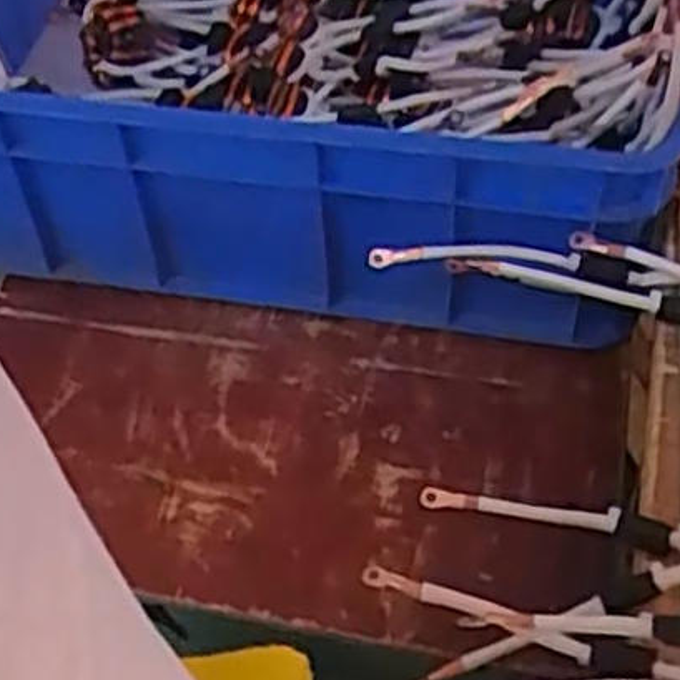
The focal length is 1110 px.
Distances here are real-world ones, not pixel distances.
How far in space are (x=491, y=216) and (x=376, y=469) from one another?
0.192m

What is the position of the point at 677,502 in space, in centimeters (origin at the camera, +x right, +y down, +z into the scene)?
(19.4, 9.3, 65.4)

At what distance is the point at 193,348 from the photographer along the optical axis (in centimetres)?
86.0

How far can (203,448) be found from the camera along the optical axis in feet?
2.628

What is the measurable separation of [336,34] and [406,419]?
33.3 cm

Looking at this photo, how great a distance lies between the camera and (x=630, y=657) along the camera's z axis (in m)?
0.578

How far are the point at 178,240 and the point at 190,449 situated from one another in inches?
6.07

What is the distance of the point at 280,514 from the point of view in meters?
0.769

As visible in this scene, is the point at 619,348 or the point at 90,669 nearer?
the point at 90,669

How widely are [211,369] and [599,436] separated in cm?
28.8

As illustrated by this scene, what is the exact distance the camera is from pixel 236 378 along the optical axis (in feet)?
2.756

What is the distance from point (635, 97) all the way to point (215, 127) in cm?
28.1

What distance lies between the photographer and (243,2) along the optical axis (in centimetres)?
95.2

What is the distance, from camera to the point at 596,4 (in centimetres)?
95.3

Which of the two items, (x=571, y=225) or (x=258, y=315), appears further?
(x=258, y=315)

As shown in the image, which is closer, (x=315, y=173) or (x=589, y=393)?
(x=315, y=173)

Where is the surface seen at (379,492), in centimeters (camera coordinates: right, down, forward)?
(2.7, 10.4, 77.1)

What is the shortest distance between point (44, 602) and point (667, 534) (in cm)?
47.9

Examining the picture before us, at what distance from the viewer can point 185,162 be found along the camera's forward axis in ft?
2.451

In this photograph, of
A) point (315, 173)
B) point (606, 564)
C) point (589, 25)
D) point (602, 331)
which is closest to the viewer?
point (606, 564)

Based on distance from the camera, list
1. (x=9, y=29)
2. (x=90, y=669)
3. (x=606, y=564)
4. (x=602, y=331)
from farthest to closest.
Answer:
(x=9, y=29)
(x=602, y=331)
(x=606, y=564)
(x=90, y=669)

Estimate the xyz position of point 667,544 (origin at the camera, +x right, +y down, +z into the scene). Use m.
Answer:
(0.182, 0.113, 0.634)

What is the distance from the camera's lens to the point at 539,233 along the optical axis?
0.740m
